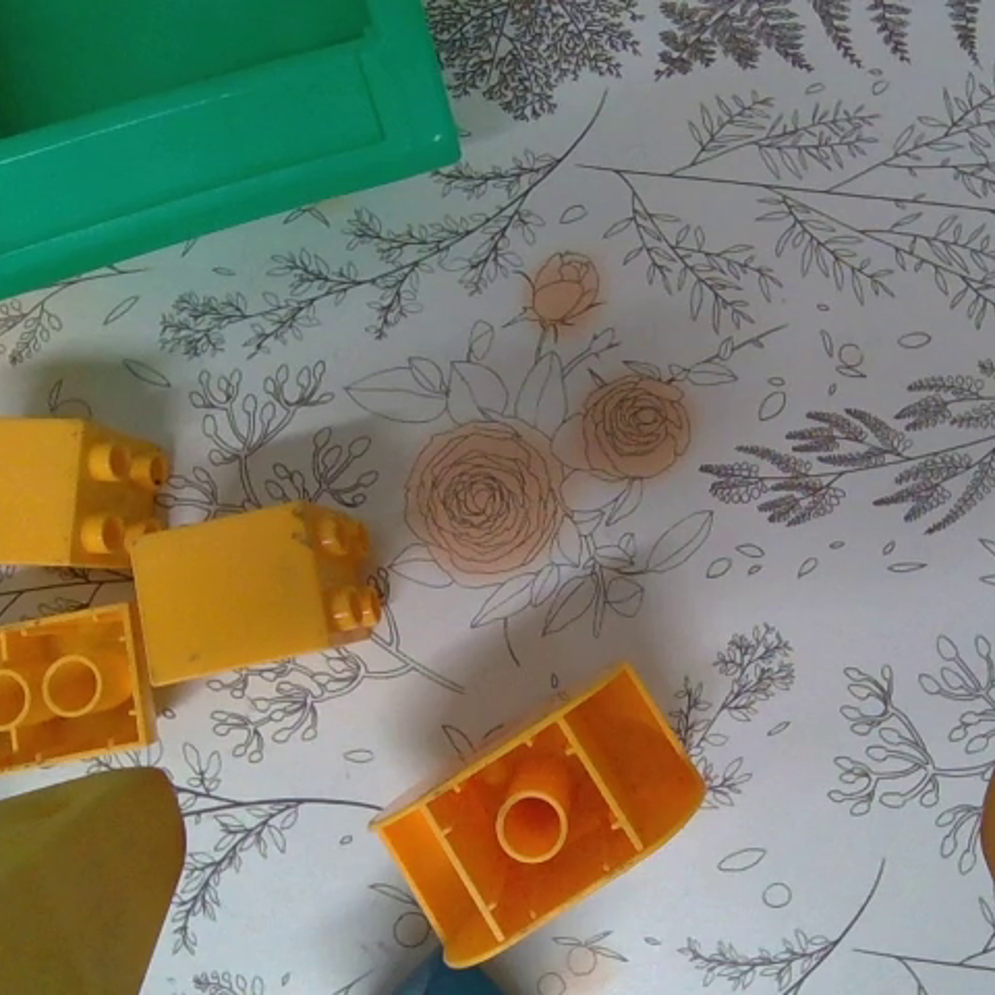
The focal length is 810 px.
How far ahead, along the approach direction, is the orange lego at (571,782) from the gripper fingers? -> About 53 millimeters along the axis.
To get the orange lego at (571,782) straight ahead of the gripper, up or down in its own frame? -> It's down in the gripper's frame.
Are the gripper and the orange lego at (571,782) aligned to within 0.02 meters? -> No.
